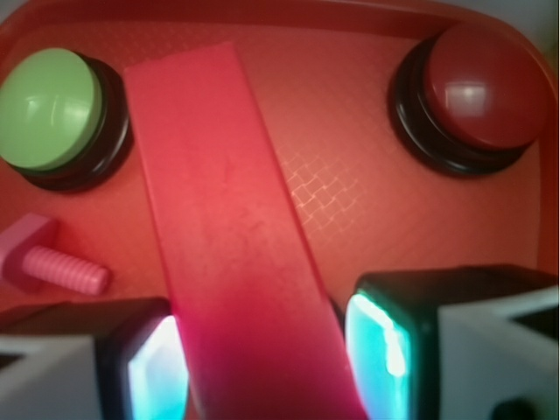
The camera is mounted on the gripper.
1. depth of the spot at pixel (42, 258)
(in meters)
~0.145 metres.
2. Range to the spot at pixel (77, 272)? (in meters)
~0.144 metres.
3. Could you estimate how far the spot at pixel (158, 48) is from the camera? (in meters)
~0.179 metres.
4. Distance between the spot at pixel (77, 272) and the spot at pixel (42, 258) please
(in meters)
~0.021 metres.
